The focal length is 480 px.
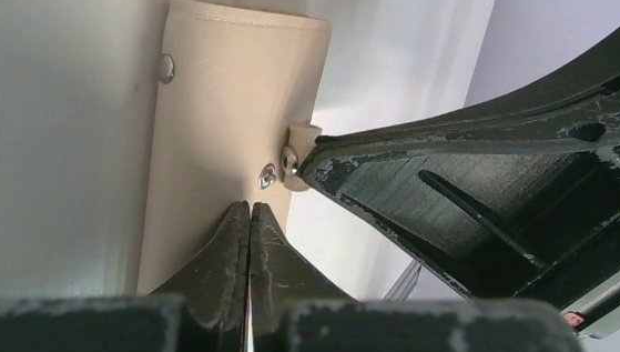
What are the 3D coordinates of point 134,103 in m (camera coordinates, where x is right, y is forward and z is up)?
(-0.043, 0.110, 0.017)

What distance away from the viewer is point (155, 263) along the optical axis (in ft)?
0.41

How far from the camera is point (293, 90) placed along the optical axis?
15.6cm

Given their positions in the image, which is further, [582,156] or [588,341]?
[588,341]

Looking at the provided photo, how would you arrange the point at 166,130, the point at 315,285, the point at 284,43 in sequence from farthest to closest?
the point at 284,43, the point at 166,130, the point at 315,285

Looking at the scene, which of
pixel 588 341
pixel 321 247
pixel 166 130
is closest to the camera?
pixel 166 130

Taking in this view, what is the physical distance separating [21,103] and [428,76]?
1.212 ft

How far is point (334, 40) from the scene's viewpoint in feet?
0.68

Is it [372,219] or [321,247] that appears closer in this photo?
[372,219]

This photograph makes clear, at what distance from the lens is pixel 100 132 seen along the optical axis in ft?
0.34

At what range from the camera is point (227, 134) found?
0.432 ft

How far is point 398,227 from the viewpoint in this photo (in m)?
0.17

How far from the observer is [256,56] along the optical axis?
0.13 meters

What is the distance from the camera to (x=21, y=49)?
8.0cm

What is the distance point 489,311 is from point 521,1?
712mm

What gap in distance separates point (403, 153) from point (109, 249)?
8.9cm

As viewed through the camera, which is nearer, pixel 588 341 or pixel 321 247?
pixel 321 247

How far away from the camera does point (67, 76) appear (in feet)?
0.30

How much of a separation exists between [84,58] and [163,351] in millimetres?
80

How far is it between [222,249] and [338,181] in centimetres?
6.0

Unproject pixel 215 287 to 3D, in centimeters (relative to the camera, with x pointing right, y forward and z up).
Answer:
(-1.7, 8.3, -1.9)

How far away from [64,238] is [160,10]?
0.06m

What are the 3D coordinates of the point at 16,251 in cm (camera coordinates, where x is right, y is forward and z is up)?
(-6.1, 9.2, -1.6)
